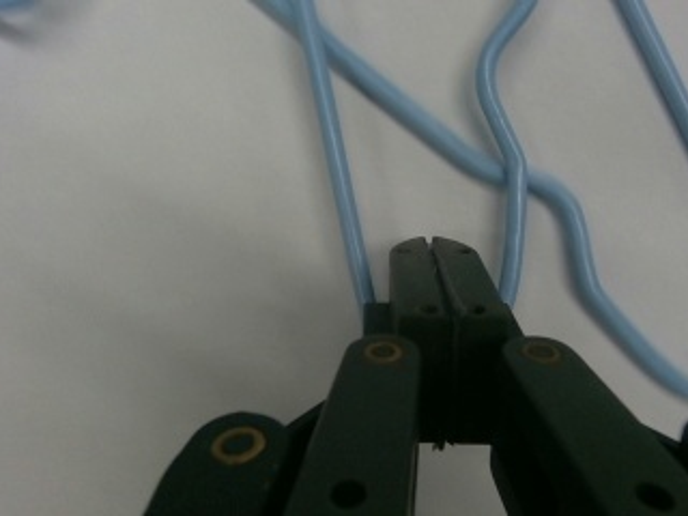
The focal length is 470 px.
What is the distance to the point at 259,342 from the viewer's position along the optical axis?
115mm

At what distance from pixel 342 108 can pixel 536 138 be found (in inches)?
1.82

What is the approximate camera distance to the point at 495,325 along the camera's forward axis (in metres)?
0.071

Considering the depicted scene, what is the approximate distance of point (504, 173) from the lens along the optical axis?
10.7 cm

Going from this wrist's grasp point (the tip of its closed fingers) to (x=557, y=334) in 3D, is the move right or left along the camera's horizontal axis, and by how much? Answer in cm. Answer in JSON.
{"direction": "right", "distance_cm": 3.2}

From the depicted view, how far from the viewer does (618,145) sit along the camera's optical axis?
0.104 meters

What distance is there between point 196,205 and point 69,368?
0.167 ft

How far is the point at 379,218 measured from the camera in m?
0.111

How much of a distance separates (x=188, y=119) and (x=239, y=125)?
0.013m

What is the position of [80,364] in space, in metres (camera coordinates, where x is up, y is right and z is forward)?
(-0.026, -0.064, 0.120)

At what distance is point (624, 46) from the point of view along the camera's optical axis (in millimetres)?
104

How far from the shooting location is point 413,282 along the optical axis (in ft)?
0.262

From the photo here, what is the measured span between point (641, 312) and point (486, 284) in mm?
54

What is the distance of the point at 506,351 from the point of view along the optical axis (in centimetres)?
6.8

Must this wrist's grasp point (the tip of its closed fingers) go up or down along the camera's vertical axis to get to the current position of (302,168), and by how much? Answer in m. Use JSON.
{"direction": "up", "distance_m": 0.028}

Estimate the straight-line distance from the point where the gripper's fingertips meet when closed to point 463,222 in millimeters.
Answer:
18

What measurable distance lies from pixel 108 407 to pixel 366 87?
0.326ft

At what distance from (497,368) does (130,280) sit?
0.089m

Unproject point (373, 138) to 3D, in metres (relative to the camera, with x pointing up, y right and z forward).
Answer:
(0.028, 0.007, 0.111)

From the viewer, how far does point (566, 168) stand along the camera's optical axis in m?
0.106

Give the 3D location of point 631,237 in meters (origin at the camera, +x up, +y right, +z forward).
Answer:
(0.005, 0.068, 0.104)

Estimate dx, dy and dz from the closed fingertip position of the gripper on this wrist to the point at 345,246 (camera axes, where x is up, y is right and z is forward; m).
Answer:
(0.009, -0.019, 0.001)
